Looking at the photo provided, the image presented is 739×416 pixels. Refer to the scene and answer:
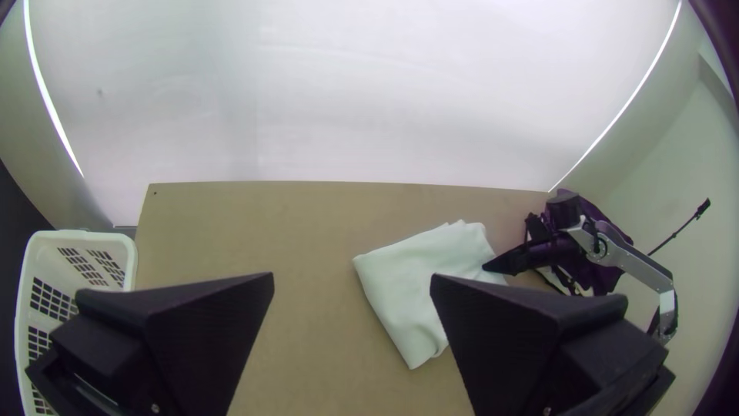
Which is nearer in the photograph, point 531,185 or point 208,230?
point 208,230

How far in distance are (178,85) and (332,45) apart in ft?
1.101

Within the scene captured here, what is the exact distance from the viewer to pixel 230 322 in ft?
0.234

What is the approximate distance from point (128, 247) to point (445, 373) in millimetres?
611

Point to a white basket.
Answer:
(78,238)

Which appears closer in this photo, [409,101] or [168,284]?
[168,284]

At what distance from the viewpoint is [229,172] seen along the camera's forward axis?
65.7 cm

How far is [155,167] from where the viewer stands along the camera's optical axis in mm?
578

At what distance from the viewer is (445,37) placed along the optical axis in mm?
455

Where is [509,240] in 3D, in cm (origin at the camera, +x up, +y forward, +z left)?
(-7.1, 59.2, -40.5)

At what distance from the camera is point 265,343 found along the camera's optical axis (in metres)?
0.356

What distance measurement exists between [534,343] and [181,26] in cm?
59.6

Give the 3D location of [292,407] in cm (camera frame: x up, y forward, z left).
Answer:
(-28.7, 31.0, 8.6)

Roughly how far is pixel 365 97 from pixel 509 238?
50.4 cm

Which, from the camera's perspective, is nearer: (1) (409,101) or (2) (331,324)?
(2) (331,324)

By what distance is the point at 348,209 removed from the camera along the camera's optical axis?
1.742ft

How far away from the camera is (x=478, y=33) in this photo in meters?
0.443

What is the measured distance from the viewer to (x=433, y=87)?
567mm
